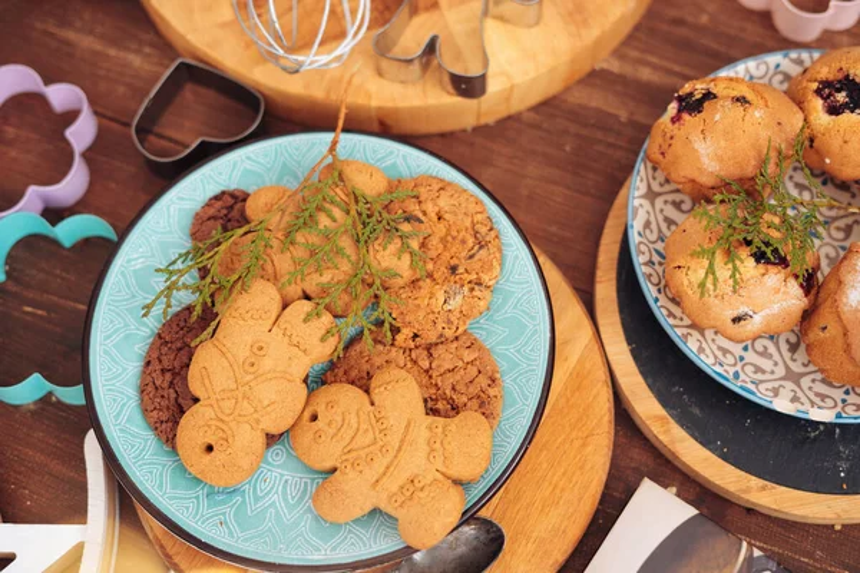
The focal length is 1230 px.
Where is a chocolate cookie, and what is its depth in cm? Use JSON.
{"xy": [433, 373], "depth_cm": 56.2}
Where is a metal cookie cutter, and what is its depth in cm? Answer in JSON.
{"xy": [171, 93], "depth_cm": 66.4}
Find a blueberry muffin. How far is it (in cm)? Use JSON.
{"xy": [721, 135], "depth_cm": 58.0}
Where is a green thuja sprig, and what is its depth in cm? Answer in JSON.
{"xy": [310, 249], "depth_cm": 55.9}
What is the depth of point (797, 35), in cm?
68.3
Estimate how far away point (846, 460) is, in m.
0.584
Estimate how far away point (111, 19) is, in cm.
69.8
